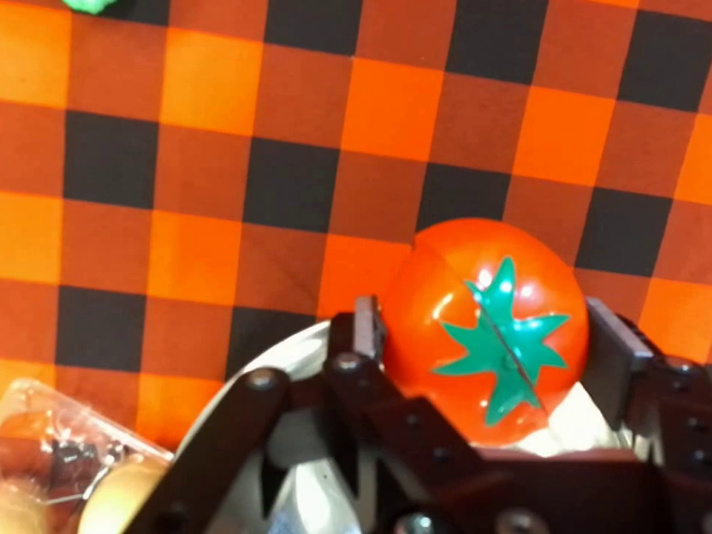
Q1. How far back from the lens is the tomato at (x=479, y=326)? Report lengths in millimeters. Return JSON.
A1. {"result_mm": 140}

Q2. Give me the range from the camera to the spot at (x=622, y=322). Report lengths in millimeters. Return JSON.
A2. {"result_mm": 146}

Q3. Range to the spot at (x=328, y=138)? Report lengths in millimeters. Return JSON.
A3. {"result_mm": 254}

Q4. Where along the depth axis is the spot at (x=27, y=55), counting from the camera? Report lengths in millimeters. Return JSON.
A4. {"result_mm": 243}

